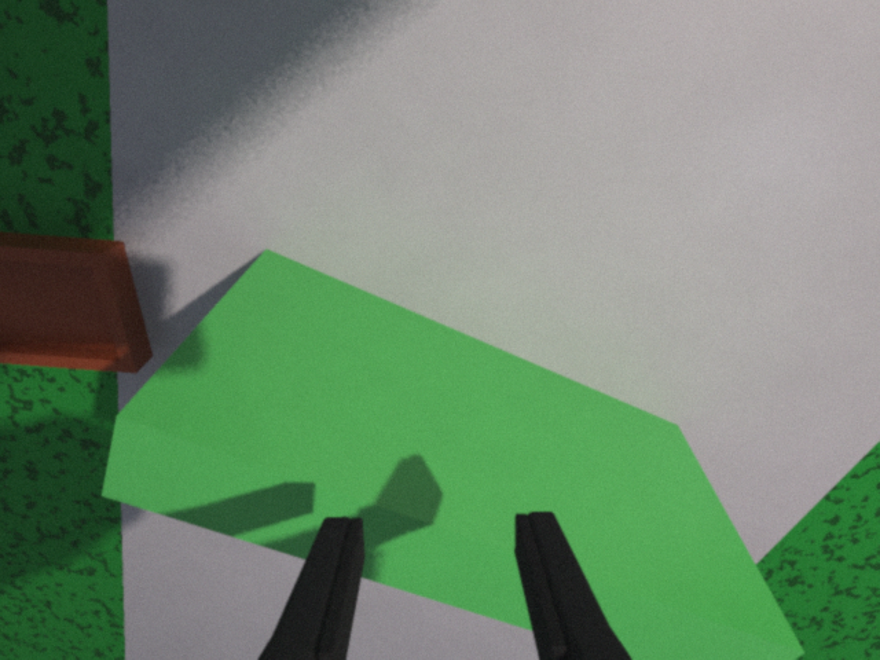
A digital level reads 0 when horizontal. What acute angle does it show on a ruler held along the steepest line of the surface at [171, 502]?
0°.

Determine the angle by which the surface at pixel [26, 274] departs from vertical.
90°.

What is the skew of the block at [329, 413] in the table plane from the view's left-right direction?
25°.

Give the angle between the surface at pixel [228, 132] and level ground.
0°.

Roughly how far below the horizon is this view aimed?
60°.

